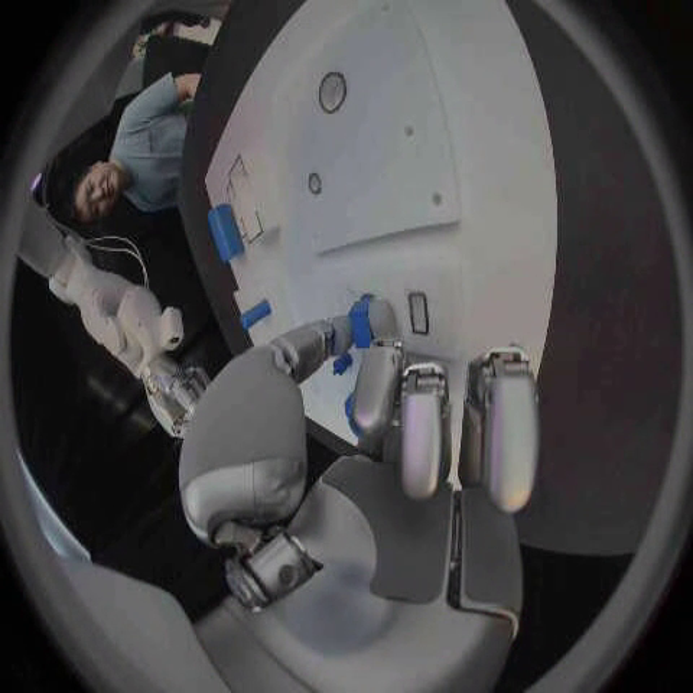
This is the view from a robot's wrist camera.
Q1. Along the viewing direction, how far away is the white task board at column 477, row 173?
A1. Its depth is about 6.9 centimeters.

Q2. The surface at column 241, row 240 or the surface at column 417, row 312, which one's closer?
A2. The surface at column 417, row 312 sits closer.

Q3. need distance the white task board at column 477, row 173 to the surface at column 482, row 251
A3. 3.2 centimeters or so.

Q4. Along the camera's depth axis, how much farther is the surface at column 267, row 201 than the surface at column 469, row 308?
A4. 5.0 centimeters, approximately.

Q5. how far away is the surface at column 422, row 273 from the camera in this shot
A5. 10.9 centimeters.

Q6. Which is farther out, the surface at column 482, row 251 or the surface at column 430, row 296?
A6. The surface at column 430, row 296, by depth.

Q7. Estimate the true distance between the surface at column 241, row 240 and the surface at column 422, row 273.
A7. Straight line: 22.3 centimeters.

